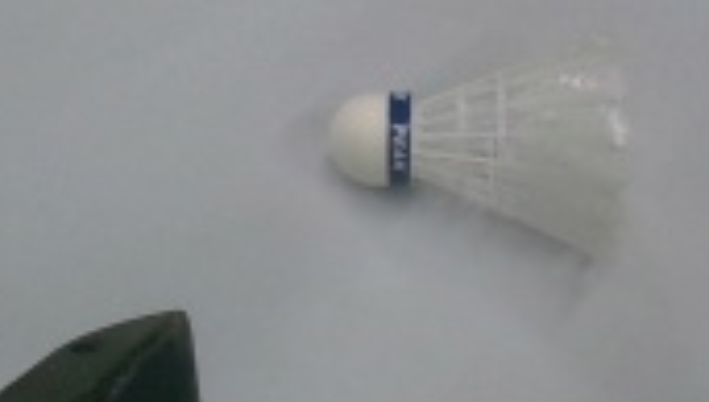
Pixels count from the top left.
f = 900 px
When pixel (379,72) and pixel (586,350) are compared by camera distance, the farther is pixel (379,72).
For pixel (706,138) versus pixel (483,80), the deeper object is pixel (706,138).
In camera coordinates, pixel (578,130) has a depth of 9 inches.
